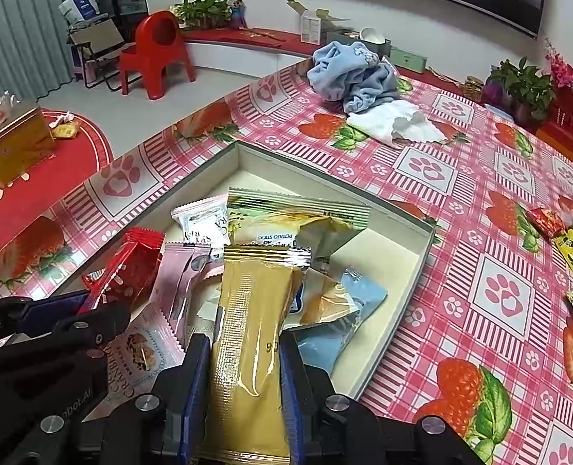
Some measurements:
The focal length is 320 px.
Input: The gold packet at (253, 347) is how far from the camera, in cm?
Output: 10.9
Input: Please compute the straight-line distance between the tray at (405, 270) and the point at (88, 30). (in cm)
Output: 261.0
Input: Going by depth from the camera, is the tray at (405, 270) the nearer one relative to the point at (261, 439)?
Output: no
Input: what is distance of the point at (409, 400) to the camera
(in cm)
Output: 18.3
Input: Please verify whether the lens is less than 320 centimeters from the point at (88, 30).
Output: yes
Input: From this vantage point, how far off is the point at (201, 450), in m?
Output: 0.085
